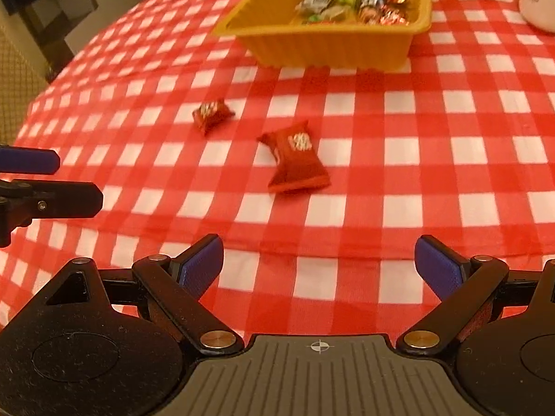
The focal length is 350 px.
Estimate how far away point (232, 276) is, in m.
0.229
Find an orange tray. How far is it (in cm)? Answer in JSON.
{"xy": [262, 18], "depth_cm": 39.0}
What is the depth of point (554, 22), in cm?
32.6
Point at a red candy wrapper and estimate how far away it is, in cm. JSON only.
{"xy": [300, 169], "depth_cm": 26.2}
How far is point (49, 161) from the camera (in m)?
0.202
